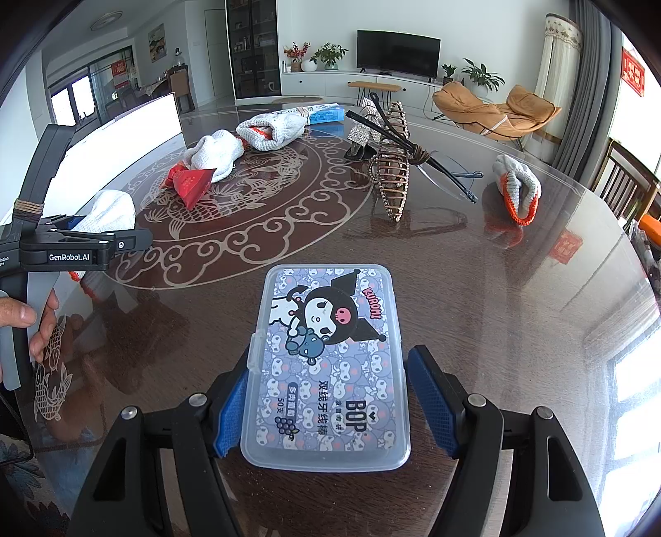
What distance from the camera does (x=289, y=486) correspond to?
0.095 meters

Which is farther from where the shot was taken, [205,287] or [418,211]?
[418,211]

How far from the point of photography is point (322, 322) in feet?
0.365

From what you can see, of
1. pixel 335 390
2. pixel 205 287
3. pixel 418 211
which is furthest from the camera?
pixel 418 211

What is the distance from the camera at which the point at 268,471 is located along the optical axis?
0.324 ft

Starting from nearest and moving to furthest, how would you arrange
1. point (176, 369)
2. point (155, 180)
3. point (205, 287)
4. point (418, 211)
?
point (176, 369) → point (205, 287) → point (418, 211) → point (155, 180)

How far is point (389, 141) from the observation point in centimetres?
20.7

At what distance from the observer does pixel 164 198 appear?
0.854 ft

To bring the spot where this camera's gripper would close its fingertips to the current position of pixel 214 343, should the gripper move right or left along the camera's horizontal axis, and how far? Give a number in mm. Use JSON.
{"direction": "left", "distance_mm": 80}

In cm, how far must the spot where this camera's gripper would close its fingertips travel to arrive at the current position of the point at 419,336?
5.4

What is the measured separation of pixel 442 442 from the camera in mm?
67

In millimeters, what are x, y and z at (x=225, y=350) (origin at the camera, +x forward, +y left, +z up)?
(145, 70, -40)

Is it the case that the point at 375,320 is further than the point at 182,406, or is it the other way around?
the point at 375,320

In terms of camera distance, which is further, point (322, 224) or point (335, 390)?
point (322, 224)

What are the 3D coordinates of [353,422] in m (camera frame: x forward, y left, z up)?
(0.086, -0.006, -0.051)

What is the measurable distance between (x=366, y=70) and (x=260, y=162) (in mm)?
2913

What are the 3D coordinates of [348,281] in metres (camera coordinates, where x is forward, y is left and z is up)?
(0.126, -0.006, 0.002)

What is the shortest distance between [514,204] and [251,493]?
0.322 m

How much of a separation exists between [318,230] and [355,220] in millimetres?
34

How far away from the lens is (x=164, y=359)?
5.39 inches

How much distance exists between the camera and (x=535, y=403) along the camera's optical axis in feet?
0.374

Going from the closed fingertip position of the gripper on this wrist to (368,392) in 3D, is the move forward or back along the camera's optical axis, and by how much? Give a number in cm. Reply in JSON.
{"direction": "back", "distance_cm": 3.6}

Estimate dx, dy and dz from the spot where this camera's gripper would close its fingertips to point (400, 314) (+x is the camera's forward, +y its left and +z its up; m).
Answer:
(0.030, -0.040, 0.019)

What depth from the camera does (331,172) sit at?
0.274 metres

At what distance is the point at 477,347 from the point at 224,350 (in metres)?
0.161

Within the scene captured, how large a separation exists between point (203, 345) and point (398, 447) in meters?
0.131

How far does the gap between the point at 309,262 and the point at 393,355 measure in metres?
0.107
